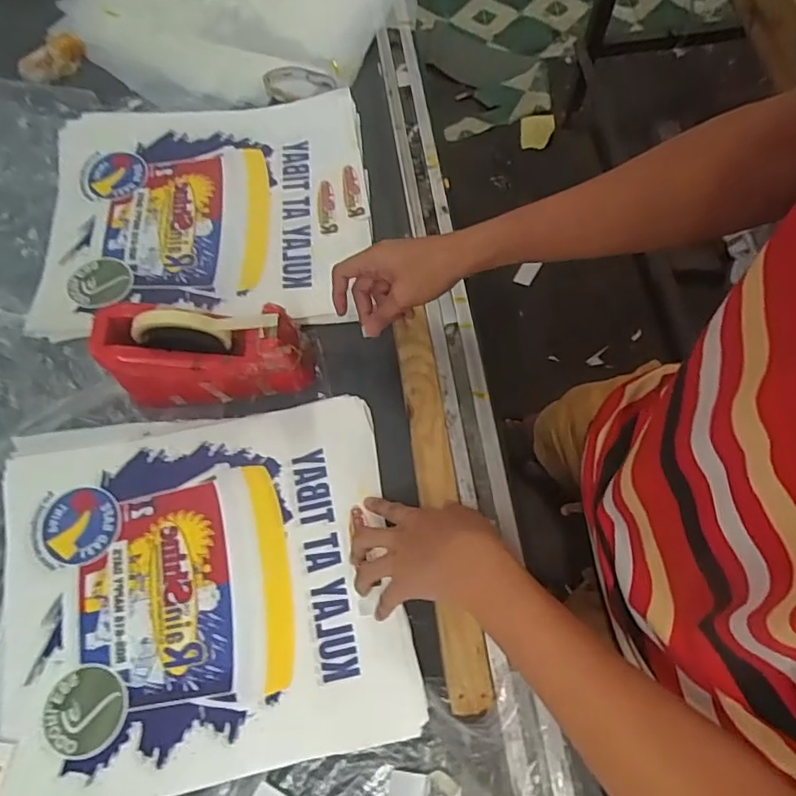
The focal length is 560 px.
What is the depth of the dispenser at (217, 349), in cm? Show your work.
Endpoints: (90, 354), (315, 354)
Real span: about 23.3 cm
Apparent span = 315 - 90 = 225 px
Depth = focal length * real span / apparent span = 560 * 23.3 / 225 = 58.0 cm
